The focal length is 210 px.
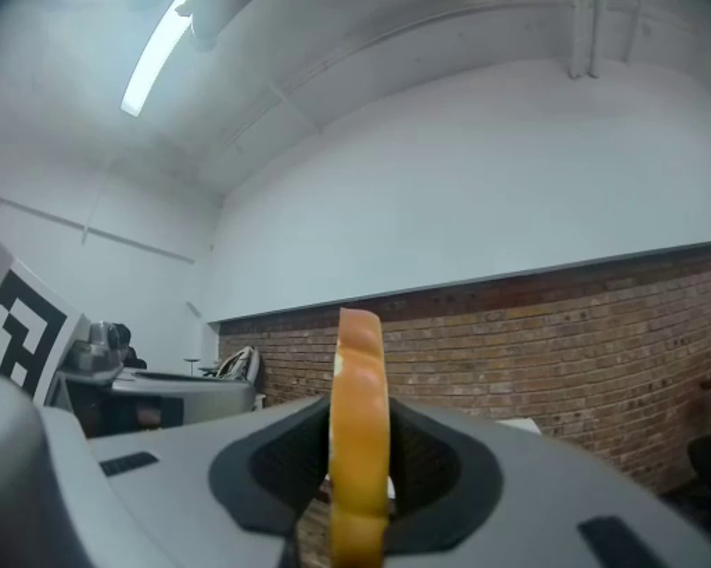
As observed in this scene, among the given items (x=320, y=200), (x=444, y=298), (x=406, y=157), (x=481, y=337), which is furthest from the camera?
(x=320, y=200)

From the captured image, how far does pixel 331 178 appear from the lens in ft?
4.788

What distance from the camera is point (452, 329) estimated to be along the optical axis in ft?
3.182

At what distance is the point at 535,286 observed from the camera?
2.648 feet

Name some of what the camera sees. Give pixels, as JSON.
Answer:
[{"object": "bread", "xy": [359, 457]}]

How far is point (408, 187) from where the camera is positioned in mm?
1131

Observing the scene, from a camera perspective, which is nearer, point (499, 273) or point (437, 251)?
point (499, 273)

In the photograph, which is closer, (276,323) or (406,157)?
(406,157)

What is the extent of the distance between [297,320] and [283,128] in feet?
5.856

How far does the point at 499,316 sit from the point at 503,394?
1.223 feet

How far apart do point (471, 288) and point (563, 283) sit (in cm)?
46.2

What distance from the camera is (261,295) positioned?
1556 mm

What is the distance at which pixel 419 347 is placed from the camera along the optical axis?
1033 millimetres

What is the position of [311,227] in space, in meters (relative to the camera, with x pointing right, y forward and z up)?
(-0.309, 1.434, 0.391)

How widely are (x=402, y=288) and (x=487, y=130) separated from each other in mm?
1090

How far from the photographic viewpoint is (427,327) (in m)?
1.037

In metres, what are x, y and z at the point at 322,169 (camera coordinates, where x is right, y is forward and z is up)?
(-0.266, 1.544, 0.897)

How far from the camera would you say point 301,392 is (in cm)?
133.9
